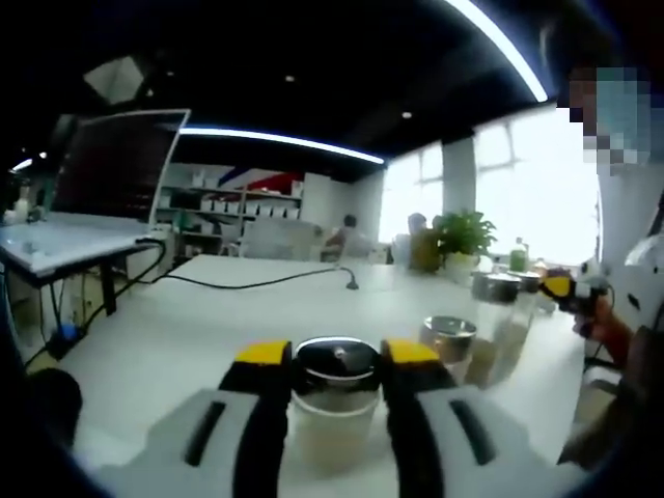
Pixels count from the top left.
camera-to-point at <469, 139> minus camera-to-point at <295, 342> in centimeters? Tell me briefly. -> By about 219.3 cm.
Where in the image can you see a seasoning bottle? -> <332, 420>
distance from camera to the point at <514, 261> in centimeters? Tell me briefly. -> Roughly 55.0 cm.
At which pixel can you see a shiny metal lid, and how far away, in centimeters? -> <335, 361>, 9.0 cm
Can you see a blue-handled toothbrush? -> nope
Locate a taller bottle and estimate the distance from the camera (centimeters). -> <500, 311>, 15.5 cm
